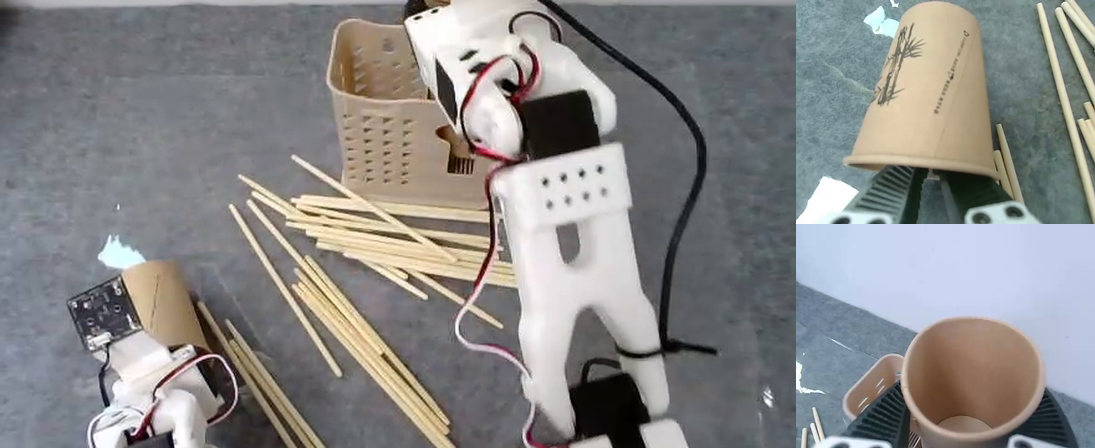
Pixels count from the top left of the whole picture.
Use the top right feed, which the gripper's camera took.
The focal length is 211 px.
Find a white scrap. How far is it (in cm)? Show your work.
Location: (882, 21)
Opposite edges: (873, 33), (887, 18)
Size in pixels = sqrt((887 - 873)^2 + (33 - 18)^2) = 21 px
Physical size ≈ 1.8 cm
Depth = focal length * physical size / size in pixels = 211 * 1.8 / 21 = 18.1 cm
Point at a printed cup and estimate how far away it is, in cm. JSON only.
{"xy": [931, 88], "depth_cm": 8.5}
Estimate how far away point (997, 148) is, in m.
0.150
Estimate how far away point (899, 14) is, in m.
0.186
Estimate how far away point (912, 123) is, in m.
0.078
